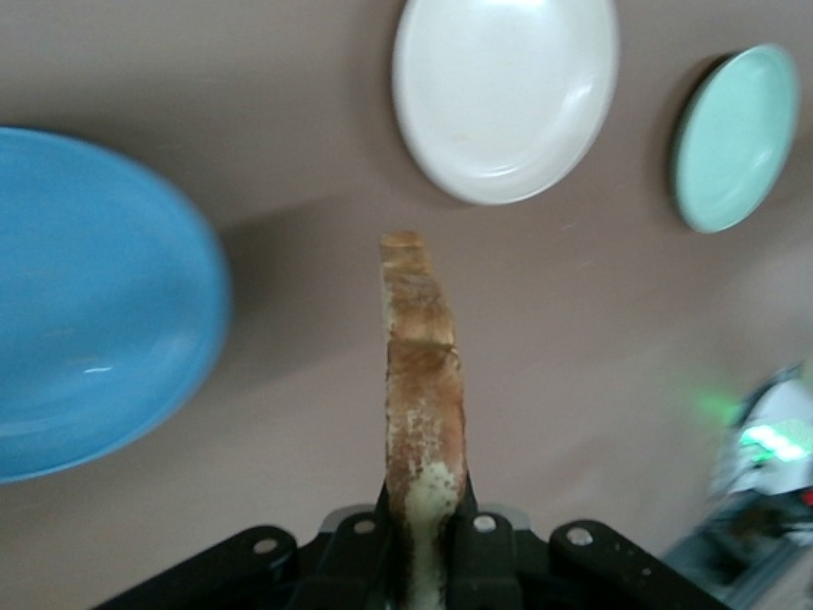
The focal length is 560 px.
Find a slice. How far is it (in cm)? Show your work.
Pixel: (421, 410)
Endpoints: (387, 421), (465, 419)
Size in pixels = sqrt((465 - 387)^2 + (421 - 419)^2) = 78 px
Actual size ≈ 1.7 cm
Depth = focal length * actual size / size in pixels = 560 * 1.7 / 78 = 12.2 cm
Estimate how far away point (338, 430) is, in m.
0.470
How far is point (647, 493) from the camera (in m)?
0.855
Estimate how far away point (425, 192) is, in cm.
43.8
